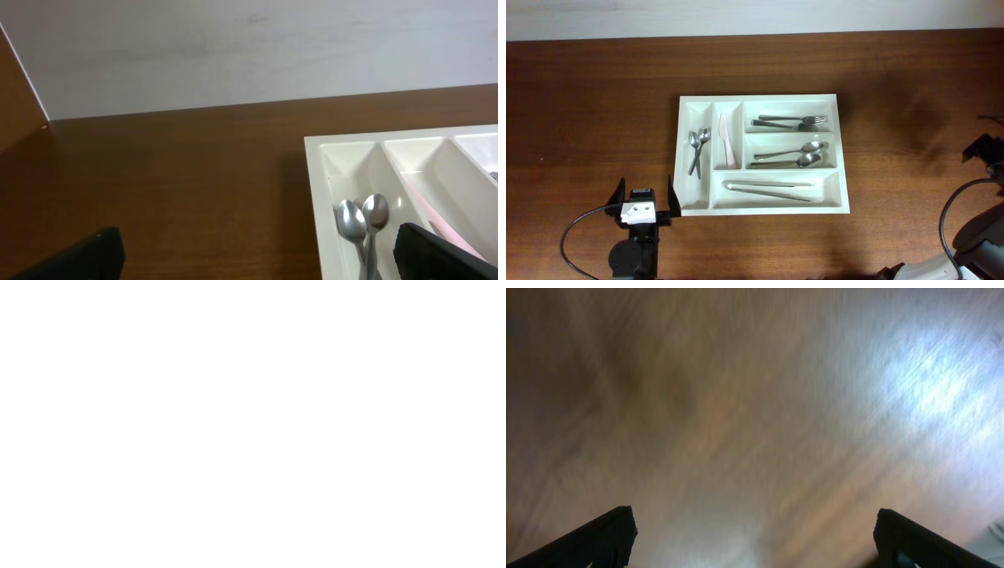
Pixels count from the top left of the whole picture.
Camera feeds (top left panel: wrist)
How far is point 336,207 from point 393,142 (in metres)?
0.109

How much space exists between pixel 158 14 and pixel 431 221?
55.5cm

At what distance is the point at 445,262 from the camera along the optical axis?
0.069m

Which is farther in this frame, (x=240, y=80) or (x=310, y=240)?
(x=240, y=80)

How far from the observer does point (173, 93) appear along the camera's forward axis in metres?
0.628

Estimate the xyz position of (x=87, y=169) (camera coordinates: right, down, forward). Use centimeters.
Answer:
(-26.4, 4.8, 48.0)

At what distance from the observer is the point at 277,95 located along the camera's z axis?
0.611 metres

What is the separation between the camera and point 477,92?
1.738 feet

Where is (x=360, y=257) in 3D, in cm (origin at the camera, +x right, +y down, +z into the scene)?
(10.6, 11.2, 26.9)

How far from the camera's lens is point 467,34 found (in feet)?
1.698

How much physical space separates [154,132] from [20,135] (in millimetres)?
300

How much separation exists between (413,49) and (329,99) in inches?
7.24

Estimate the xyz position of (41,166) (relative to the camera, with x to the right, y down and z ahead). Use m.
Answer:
(-0.357, 0.046, 0.506)

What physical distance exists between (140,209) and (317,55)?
16.56 inches

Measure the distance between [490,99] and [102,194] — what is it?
667mm

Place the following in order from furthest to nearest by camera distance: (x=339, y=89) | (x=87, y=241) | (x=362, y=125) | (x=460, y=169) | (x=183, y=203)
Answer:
(x=339, y=89) → (x=362, y=125) → (x=183, y=203) → (x=460, y=169) → (x=87, y=241)

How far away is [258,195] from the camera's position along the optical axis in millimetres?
369

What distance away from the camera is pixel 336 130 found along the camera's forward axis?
48.0 cm

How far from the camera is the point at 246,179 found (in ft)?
1.309

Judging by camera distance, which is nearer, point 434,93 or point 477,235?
point 477,235

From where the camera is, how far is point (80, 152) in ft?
1.745

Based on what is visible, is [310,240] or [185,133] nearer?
[310,240]

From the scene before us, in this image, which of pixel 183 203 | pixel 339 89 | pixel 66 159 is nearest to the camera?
pixel 183 203
